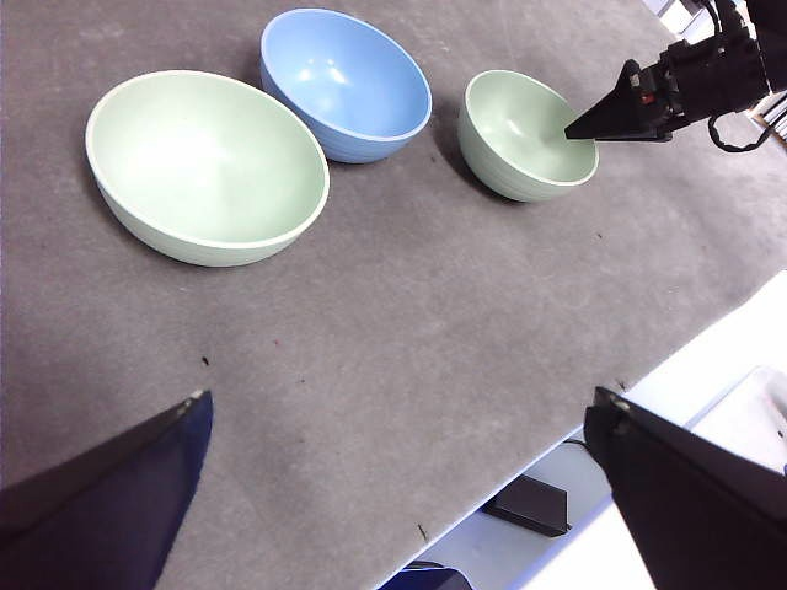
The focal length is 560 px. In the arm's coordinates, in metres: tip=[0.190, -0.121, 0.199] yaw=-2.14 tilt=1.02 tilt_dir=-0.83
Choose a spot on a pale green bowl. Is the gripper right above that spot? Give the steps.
Pale green bowl: pixel (203, 160)
Going straight down, the gripper lands at: (255, 557)
Error right in the image ≈ -0.073 m
Error up in the image ≈ 0.244 m
Image right, in the arm's axes = (cos(yaw), sin(yaw)) = (cos(-2.14), sin(-2.14)) = (-0.539, -0.842)
Image up, in the arm's axes = (-sin(yaw), cos(yaw)) = (0.842, -0.539)
Move = error right × image right + error up × image up = -0.073 × (-0.539, -0.842) + 0.244 × (0.842, -0.539) = (0.245, -0.070) m
Target = tip + move = (0.190, -0.121) + (0.245, -0.070) = (0.435, -0.191) m
Length of the move = √(0.245² + (-0.070)²) = 0.255 m
Lined up (within 0.02 m)? 0.255 ≥ 0.02, so no
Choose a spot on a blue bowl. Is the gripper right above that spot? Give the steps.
Blue bowl: pixel (344, 79)
Going straight down, the gripper lands at: (255, 557)
Error right in the image ≈ 0.019 m
Error up in the image ≈ 0.382 m
Image right, in the arm's axes = (cos(yaw), sin(yaw)) = (cos(-2.14), sin(-2.14)) = (-0.539, -0.842)
Image up, in the arm's axes = (-sin(yaw), cos(yaw)) = (0.842, -0.539)
Move = error right × image right + error up × image up = 0.019 × (-0.539, -0.842) + 0.382 × (0.842, -0.539) = (0.311, -0.222) m
Target = tip + move = (0.190, -0.121) + (0.311, -0.222) = (0.501, -0.343) m
Length of the move = √(0.311² + (-0.222)²) = 0.382 m
Lined up (within 0.02 m)? 0.382 ≥ 0.02, so no
